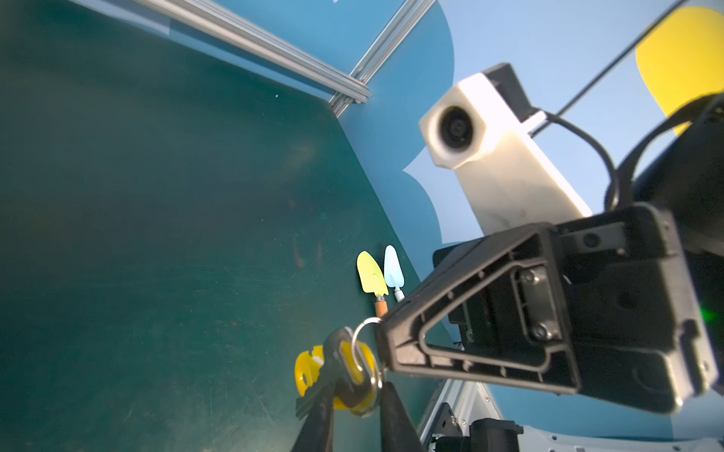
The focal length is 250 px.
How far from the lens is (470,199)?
0.143m

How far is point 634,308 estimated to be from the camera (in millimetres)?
94

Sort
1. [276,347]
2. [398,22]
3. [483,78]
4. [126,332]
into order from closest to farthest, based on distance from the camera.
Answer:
[483,78]
[126,332]
[276,347]
[398,22]

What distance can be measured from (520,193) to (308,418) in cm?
12.9

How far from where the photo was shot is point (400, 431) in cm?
6.9

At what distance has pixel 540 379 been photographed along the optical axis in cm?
10.2

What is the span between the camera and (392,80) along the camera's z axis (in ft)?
2.037

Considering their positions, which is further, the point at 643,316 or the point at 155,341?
the point at 155,341

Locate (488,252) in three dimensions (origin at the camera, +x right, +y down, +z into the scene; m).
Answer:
(0.056, 0.002, 0.108)

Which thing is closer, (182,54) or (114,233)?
(114,233)

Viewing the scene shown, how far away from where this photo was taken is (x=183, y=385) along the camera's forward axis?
0.792 feet

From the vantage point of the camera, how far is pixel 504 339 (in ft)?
0.379

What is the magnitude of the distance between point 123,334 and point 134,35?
385 mm

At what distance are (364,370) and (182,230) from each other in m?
0.294

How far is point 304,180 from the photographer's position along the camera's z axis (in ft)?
1.578

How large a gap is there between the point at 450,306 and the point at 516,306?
0.035 metres

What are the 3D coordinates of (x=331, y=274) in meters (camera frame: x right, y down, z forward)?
(-0.044, 0.044, 0.435)
